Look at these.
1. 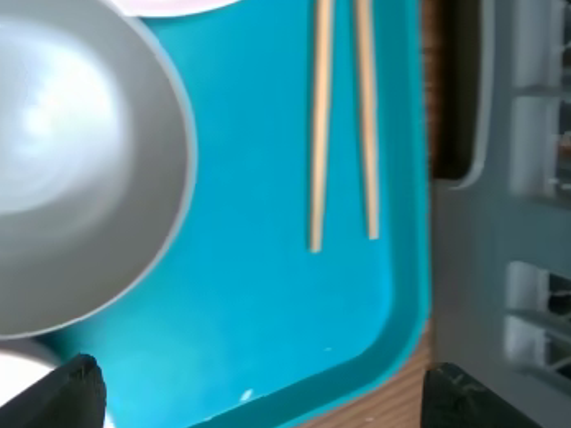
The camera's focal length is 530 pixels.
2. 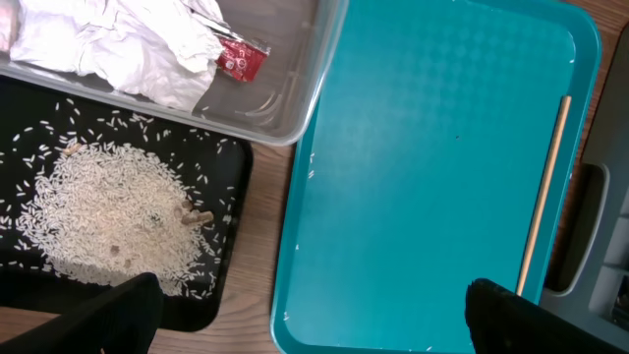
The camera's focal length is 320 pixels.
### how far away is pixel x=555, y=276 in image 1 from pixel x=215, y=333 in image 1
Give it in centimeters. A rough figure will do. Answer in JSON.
{"result_cm": 17}

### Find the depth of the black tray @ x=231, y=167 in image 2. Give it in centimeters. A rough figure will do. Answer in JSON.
{"result_cm": 31}

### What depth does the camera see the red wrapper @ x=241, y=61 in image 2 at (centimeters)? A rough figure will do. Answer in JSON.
{"result_cm": 26}

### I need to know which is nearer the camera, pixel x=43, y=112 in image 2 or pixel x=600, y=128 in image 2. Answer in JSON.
{"result": "pixel x=43, y=112 in image 2"}

